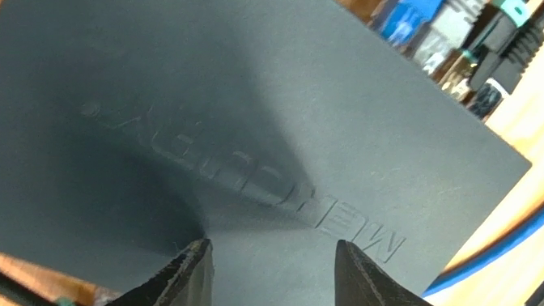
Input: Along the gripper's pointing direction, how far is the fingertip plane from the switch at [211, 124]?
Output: Around 1.8 cm to go.
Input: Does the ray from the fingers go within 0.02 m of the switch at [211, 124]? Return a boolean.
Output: false
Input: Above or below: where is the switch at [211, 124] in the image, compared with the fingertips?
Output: In the image, the switch at [211, 124] is above the fingertips.
